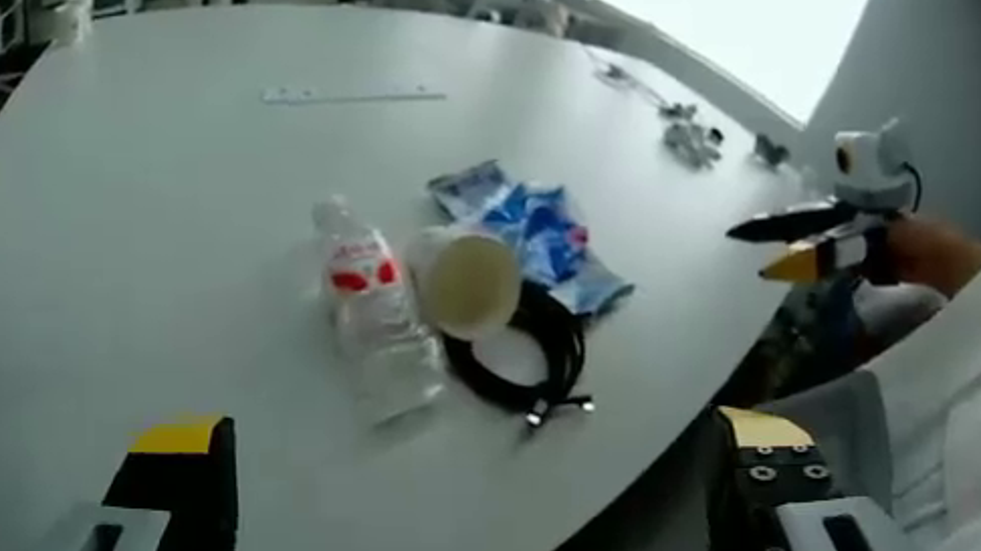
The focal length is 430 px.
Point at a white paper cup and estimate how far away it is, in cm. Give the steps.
Pixel: (465, 271)
Opposite edges: (416, 295), (518, 265)
Apparent size = √((518 − 416)² + (295 − 265)²) = 106 px
Actual size ≈ 7.0 cm
Distance from the camera = focal length × actual size / apparent size = 430 × 7.0 / 106 = 28.4 cm
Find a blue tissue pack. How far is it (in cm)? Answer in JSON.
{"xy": [523, 214], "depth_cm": 38.9}
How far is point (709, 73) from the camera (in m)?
2.036
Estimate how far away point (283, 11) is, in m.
0.876
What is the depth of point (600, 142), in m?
0.735
